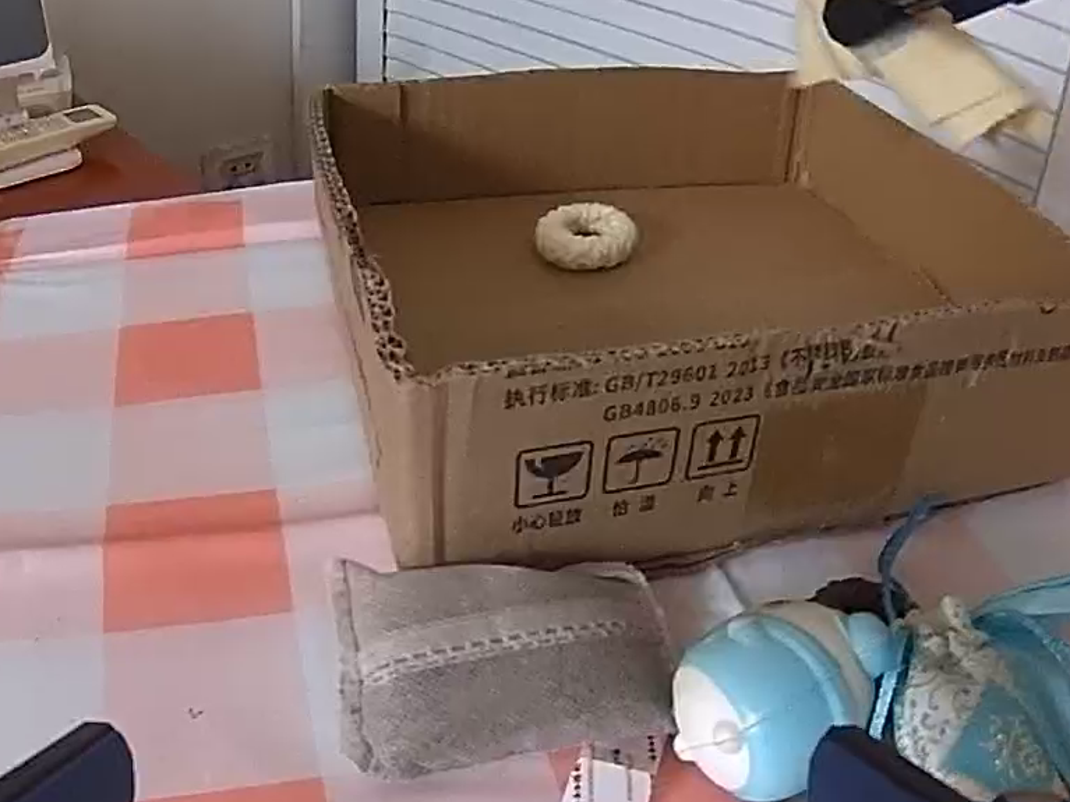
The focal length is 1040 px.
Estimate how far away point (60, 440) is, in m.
0.342
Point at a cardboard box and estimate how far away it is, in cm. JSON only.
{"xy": [763, 403], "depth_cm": 26.9}
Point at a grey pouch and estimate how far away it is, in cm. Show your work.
Pixel: (498, 668)
Opposite edges: (504, 566), (504, 759)
Span in the image = 759 − 566 = 193 px
Real span ≈ 4.9 cm
Distance = focal length × real span ÷ span in the image = 1040 × 4.9 ÷ 193 = 26.4 cm
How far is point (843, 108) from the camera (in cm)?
45.4
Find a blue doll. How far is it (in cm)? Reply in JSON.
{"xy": [777, 703], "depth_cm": 21.7}
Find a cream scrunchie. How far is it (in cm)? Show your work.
Pixel: (585, 239)
Opposite edges: (533, 237), (639, 237)
Span in the image = 639 − 533 = 106 px
Real span ≈ 4.4 cm
Distance = focal length × real span ÷ span in the image = 1040 × 4.4 ÷ 106 = 43.2 cm
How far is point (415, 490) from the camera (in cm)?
25.9
